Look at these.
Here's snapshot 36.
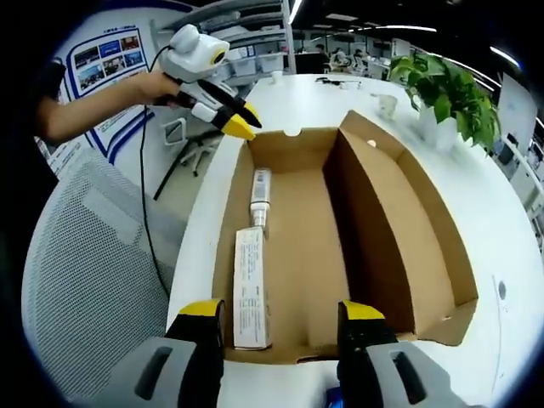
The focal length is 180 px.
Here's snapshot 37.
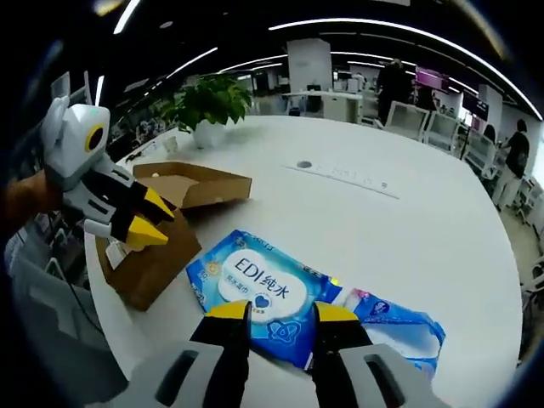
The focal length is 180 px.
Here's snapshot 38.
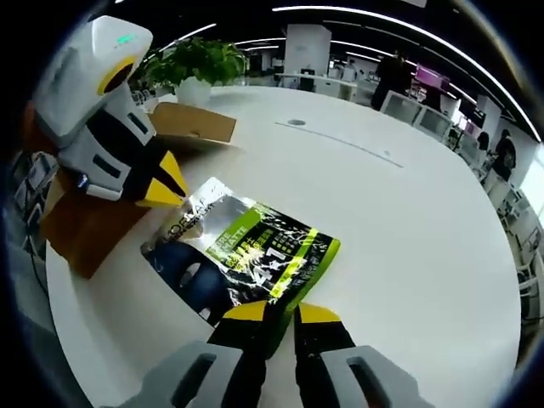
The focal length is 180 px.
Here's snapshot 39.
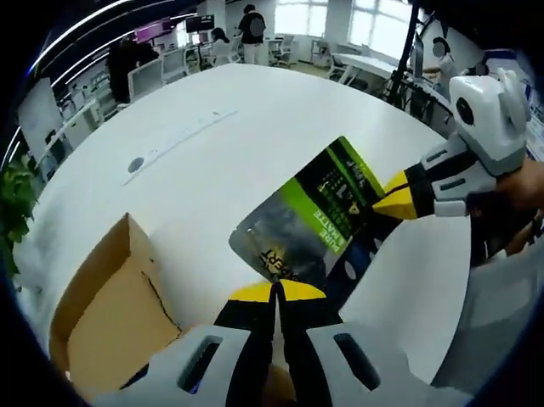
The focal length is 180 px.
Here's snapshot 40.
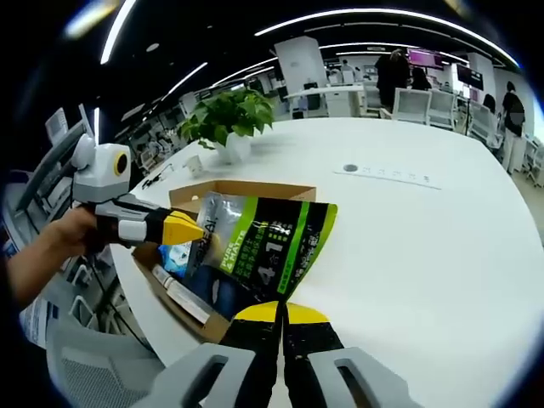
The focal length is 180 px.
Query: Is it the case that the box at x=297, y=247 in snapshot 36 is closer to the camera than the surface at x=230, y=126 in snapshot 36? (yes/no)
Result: No.
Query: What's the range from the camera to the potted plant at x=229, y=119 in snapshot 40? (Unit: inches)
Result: It's 21.4 inches away.
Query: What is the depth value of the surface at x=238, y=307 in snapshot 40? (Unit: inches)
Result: 5.4 inches, roughly.
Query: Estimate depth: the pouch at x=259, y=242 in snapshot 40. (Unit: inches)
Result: Estimated at 5.8 inches.
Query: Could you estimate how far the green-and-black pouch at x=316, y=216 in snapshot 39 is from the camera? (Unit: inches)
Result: I'd say 5.6 inches.
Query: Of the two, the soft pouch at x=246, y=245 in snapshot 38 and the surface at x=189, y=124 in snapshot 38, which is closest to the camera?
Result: The soft pouch at x=246, y=245 in snapshot 38, I think.
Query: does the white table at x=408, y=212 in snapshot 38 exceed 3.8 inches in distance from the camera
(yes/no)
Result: Yes.
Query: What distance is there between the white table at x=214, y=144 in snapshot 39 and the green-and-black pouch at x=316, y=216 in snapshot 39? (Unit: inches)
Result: I get 9.1 inches.
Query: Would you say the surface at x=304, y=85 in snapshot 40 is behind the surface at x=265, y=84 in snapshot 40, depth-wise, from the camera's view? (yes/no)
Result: No.
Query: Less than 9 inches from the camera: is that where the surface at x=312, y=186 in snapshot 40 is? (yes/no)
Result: No.
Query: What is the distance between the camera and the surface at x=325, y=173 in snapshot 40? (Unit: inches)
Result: The surface at x=325, y=173 in snapshot 40 sits about 18.1 inches away.
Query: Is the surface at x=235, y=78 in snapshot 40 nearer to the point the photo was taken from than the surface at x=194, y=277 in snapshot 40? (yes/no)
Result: No.
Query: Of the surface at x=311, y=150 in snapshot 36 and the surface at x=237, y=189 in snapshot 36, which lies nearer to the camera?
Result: The surface at x=237, y=189 in snapshot 36 is nearer the lens.
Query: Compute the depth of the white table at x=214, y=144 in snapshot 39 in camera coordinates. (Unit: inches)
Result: Roughly 11.3 inches from the viewpoint.
